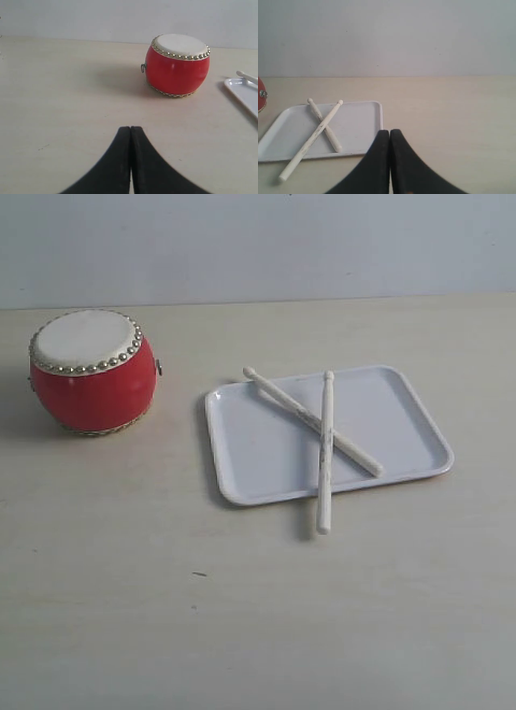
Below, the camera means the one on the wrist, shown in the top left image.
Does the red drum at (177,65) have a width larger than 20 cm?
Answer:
no
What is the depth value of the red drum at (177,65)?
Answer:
38.3 cm
